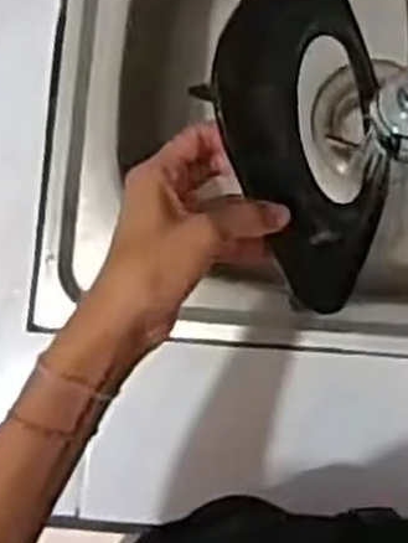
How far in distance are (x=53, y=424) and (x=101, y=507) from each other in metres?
0.257

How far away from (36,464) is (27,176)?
30.5 centimetres

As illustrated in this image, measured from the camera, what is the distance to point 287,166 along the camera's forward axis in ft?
1.913

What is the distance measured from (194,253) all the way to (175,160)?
63 mm

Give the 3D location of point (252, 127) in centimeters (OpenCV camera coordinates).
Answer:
(2.8, -8.4, 55.9)

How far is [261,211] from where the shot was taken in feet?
1.792

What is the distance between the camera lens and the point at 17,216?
74.4cm

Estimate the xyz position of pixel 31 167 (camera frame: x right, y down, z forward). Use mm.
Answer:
(-130, -79, 742)

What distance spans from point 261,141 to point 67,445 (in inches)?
7.89

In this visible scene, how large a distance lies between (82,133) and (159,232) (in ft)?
0.845

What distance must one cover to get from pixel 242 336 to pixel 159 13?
0.897 ft

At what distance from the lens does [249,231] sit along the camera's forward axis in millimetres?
541

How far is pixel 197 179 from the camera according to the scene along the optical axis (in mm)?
556

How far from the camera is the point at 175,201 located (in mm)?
534

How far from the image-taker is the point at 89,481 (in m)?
0.736

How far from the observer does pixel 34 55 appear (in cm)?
74.1

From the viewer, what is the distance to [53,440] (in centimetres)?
49.3

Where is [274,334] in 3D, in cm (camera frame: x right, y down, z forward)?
(5.2, 4.5, 71.7)
